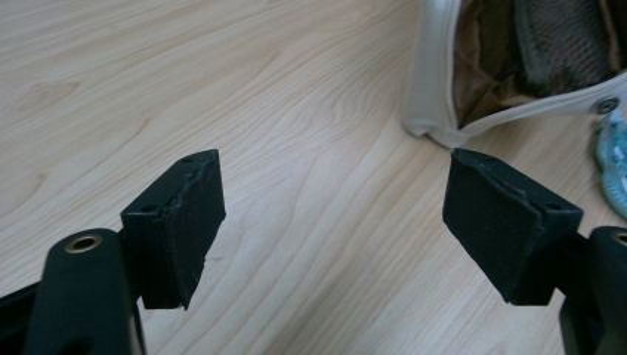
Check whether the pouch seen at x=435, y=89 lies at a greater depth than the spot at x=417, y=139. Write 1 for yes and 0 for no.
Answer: 0
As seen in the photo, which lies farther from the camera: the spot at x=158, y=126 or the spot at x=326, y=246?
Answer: the spot at x=158, y=126
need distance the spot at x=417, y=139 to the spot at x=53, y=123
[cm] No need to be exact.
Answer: roughly 24 centimetres
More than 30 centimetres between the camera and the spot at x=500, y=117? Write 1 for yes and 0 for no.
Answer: 0
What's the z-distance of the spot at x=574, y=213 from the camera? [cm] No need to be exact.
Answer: roughly 7 centimetres
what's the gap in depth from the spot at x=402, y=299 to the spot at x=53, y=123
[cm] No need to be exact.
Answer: roughly 4 centimetres
